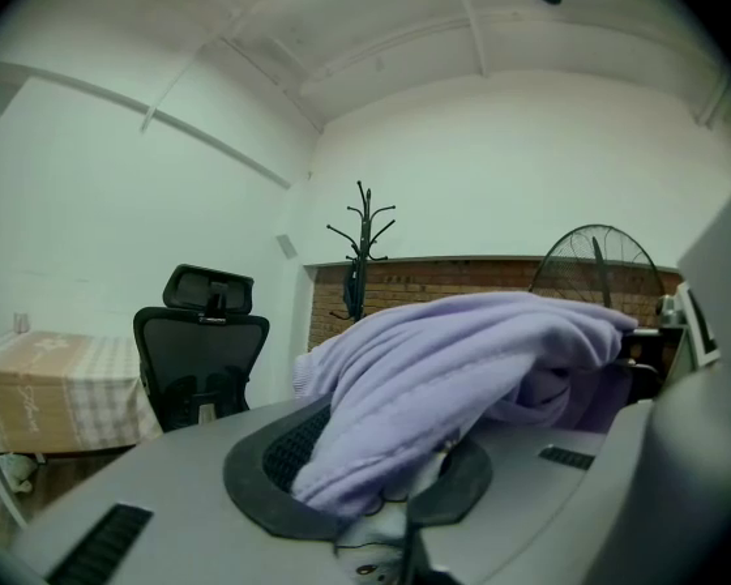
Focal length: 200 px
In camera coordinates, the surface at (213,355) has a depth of 23.4 inches.
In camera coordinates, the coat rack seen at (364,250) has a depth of 38.9 inches.
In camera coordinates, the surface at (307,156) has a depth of 67.4 inches.
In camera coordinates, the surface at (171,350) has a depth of 18.0 inches.
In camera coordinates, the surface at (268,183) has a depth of 55.9 inches.
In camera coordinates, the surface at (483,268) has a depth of 42.8 inches.
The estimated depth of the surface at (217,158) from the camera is 40.3 inches.
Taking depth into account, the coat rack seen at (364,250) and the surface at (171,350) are 36.2 inches apart.
